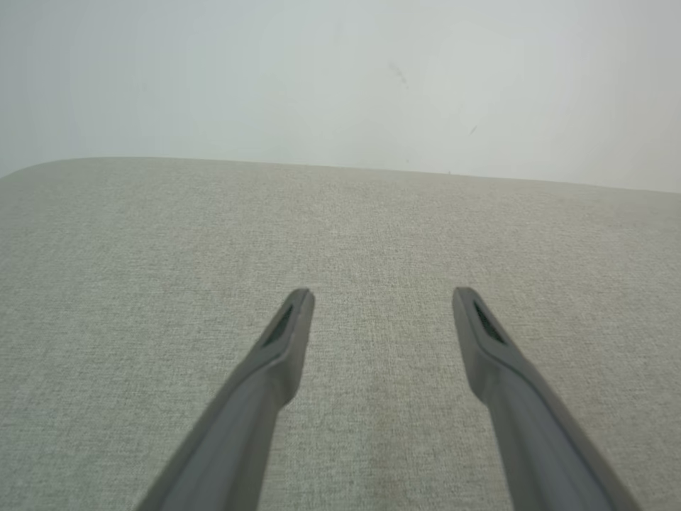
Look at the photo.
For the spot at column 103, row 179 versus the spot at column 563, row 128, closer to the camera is the spot at column 103, row 179.
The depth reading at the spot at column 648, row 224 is 0.320 m.
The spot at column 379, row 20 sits 0.534 m from the camera.
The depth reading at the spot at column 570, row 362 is 0.185 m.
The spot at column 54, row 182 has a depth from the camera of 0.353 m.
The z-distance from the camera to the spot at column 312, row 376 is 0.176 m.
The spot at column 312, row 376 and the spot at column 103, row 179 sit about 0.311 m from each other.
